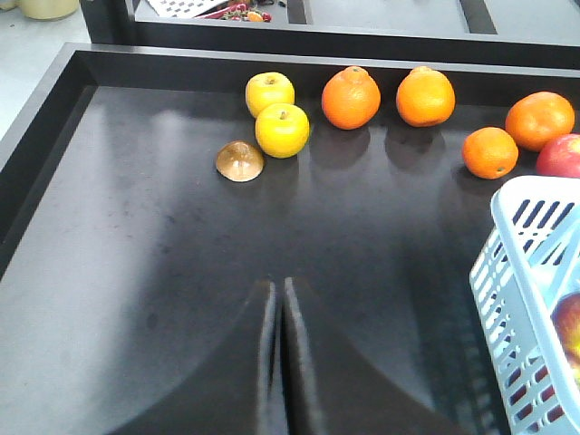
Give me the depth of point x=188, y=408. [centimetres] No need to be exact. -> I'd say 6 cm.
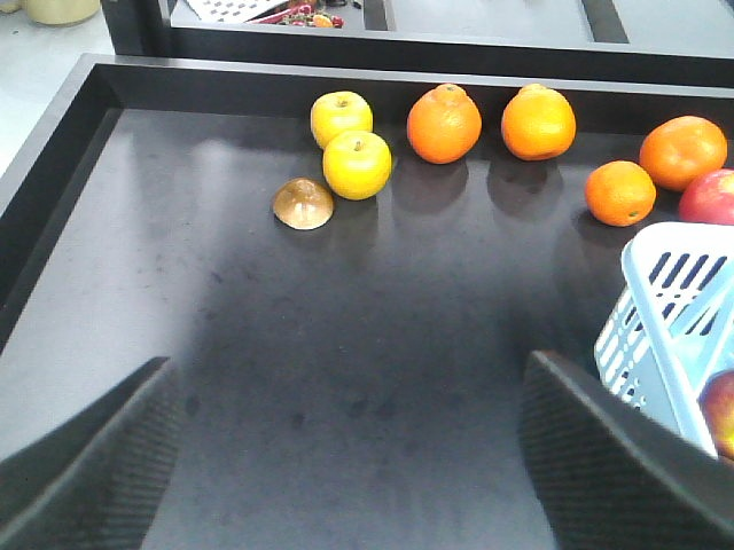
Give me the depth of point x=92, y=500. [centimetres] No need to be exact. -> I'd say 8 cm.
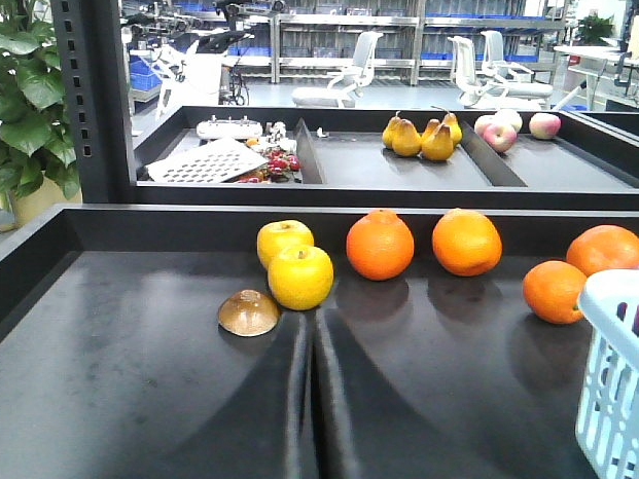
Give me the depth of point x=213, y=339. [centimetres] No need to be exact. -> I'd say 56 cm.
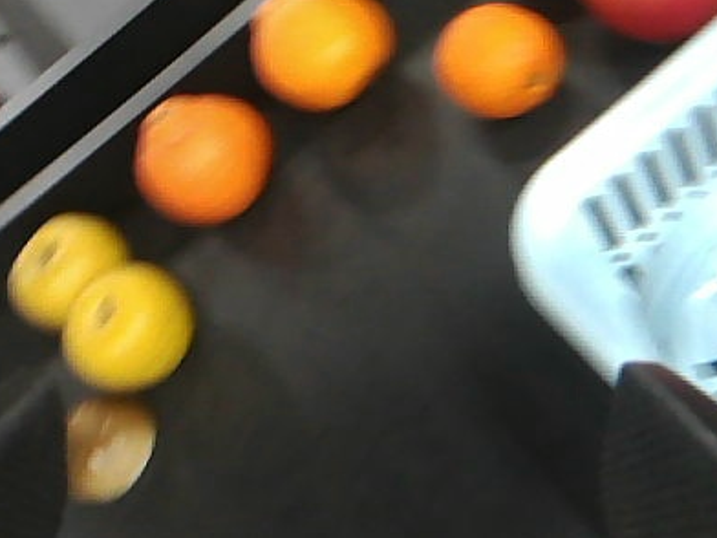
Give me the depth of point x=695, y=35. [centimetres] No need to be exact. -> I'd say 53 cm.
